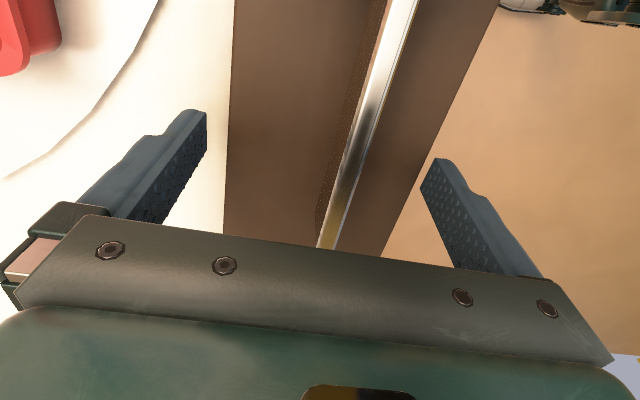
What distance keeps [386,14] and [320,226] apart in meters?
0.07

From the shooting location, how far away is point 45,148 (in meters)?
0.17

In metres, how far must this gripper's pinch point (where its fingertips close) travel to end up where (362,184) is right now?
0.03

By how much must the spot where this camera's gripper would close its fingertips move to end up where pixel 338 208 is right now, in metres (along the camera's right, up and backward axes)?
(0.006, -0.026, 0.039)

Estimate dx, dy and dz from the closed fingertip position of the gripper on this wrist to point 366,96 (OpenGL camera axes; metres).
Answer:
(0.012, 0.007, 0.063)

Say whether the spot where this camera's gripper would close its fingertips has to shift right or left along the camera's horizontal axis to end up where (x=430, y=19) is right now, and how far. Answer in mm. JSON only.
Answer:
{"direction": "right", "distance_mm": 42}

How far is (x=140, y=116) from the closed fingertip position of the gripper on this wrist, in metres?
0.10

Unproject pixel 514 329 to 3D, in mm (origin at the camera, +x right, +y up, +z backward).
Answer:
(40, -26, -62)

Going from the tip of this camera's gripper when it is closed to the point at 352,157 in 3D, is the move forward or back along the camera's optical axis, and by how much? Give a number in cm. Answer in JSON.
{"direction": "back", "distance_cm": 5.1}

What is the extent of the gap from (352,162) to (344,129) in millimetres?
12

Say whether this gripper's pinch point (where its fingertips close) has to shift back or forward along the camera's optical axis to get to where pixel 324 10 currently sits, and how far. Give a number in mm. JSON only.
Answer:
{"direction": "back", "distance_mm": 34}

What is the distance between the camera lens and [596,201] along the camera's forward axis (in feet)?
4.38

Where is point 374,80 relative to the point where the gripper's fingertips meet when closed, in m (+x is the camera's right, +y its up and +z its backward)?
(0.014, 0.010, 0.065)

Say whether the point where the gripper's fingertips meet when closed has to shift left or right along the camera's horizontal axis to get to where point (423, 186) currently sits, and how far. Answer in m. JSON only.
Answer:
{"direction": "right", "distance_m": 0.053}

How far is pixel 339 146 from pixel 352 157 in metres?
0.01

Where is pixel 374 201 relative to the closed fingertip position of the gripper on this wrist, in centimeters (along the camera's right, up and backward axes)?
(2.9, -2.4, -1.9)

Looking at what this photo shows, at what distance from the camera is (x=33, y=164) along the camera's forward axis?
18.2cm

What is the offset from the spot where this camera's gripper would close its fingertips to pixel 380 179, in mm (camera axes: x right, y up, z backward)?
(31, -12, -11)

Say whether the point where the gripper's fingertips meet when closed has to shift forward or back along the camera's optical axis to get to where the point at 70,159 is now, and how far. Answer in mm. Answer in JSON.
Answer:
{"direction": "forward", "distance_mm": 30}

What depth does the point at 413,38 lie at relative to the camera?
123mm
